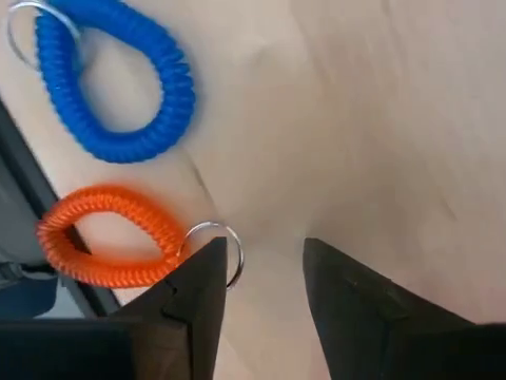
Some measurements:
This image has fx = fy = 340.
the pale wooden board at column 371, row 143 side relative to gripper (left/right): Right.
